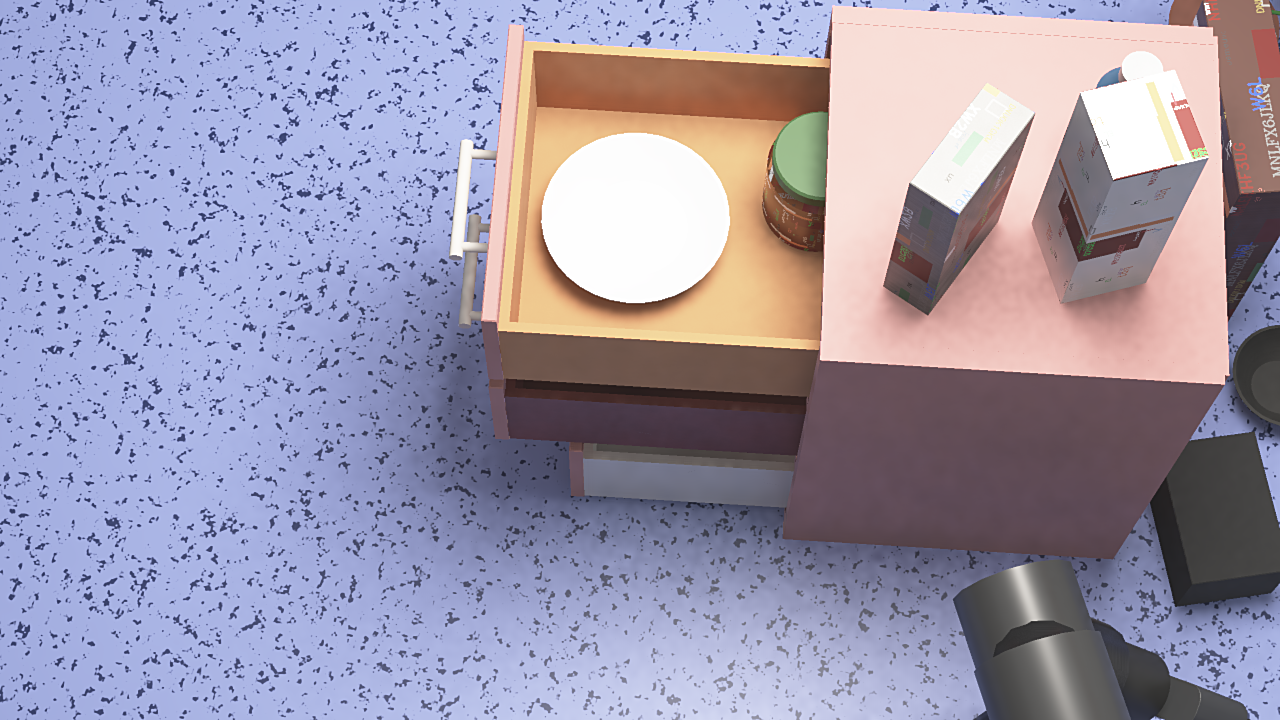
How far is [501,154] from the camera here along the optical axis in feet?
6.136

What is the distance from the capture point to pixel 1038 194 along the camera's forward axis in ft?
6.044

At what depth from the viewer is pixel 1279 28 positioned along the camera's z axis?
228.7 centimetres

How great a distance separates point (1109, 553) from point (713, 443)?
0.400 metres

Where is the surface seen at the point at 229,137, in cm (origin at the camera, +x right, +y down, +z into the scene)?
(-40.2, -21.8, 234.0)

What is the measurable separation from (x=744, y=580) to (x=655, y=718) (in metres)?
0.152

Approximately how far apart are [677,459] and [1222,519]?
489 mm

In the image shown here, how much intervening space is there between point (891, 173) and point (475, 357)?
21.83 inches

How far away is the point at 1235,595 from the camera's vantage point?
2.161 metres

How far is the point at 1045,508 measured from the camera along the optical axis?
6.779 feet

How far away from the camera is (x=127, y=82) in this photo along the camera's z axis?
92.98 inches

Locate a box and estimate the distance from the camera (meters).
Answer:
(957, 198), 1.643 meters

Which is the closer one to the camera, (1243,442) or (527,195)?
(527,195)

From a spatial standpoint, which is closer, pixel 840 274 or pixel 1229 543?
pixel 840 274

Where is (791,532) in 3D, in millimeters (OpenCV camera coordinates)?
(138, 157, 2170)

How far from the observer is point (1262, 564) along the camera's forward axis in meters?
2.110

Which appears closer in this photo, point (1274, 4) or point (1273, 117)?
point (1273, 117)

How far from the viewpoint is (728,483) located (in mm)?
2132
